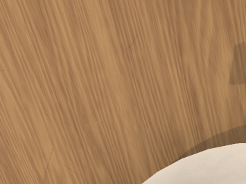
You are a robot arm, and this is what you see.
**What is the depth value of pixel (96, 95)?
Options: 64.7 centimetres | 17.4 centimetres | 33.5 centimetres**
17.4 centimetres

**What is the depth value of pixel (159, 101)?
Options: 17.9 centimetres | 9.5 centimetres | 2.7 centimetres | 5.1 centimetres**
17.9 centimetres

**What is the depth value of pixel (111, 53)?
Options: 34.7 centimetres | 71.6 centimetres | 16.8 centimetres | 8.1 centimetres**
16.8 centimetres

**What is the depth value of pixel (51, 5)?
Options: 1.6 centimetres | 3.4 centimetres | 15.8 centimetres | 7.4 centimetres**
15.8 centimetres

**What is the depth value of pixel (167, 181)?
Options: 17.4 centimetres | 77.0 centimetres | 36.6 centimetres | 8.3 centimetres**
17.4 centimetres

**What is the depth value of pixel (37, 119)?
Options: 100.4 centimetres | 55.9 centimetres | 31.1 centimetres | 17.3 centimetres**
17.3 centimetres

